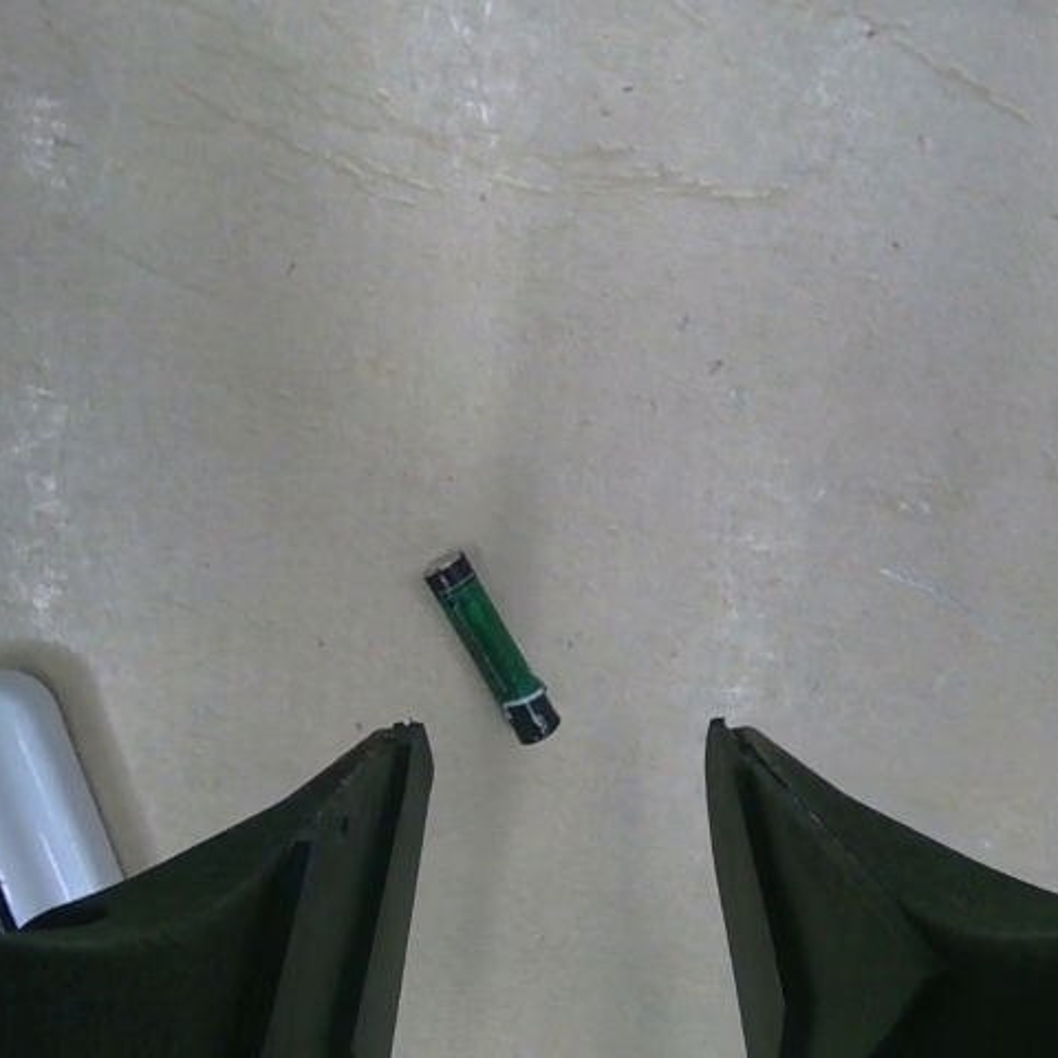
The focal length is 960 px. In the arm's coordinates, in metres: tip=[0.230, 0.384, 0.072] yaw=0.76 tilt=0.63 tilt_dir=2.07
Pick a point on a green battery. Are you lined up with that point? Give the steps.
Green battery: pixel (519, 693)
Spot straight below the gripper: (518, 608)
Gap right in the picture ≈ -0.001 m
Gap up in the picture ≈ -0.016 m
Picture right, in the arm's axes = (cos(yaw), sin(yaw)) = (cos(0.76), sin(0.76)) = (0.725, 0.689)
Picture up, in the arm's axes = (-sin(yaw), cos(yaw)) = (-0.689, 0.725)
Move = gap right · picture right + gap up · picture up = -0.001 · (0.725, 0.689) + (-0.016) · (-0.689, 0.725) = (0.010, -0.012) m
New position = tip + move = (0.230, 0.384) + (0.010, -0.012) = (0.240, 0.372) m
Length of the move = √(0.010² + (-0.012)²) = 0.016 m
Lined up (within 0.02 m)? 0.016 < 0.02, so yes
